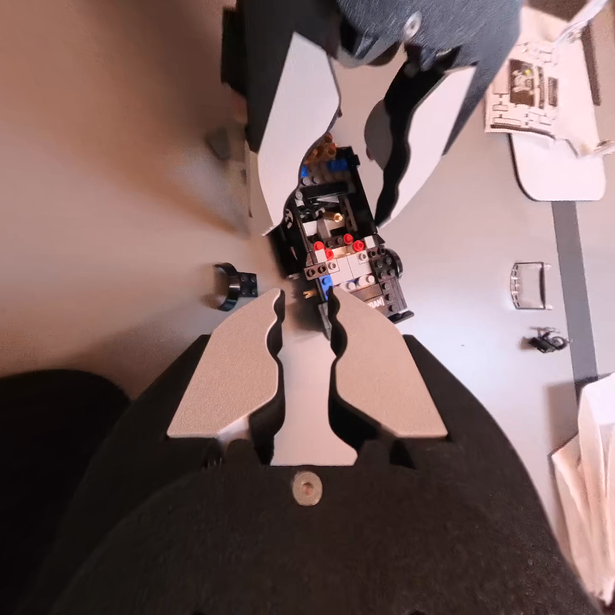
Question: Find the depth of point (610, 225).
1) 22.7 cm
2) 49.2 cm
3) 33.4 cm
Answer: 3) 33.4 cm

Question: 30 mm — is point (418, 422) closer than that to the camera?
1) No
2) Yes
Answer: 1) No

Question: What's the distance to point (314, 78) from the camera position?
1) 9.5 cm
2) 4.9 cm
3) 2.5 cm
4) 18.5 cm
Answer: 1) 9.5 cm

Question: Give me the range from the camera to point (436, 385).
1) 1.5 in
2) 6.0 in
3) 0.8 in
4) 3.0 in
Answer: 4) 3.0 in

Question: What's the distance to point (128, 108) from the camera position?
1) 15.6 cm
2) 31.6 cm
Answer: 1) 15.6 cm

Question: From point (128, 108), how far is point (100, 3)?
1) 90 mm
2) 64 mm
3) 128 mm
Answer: 2) 64 mm

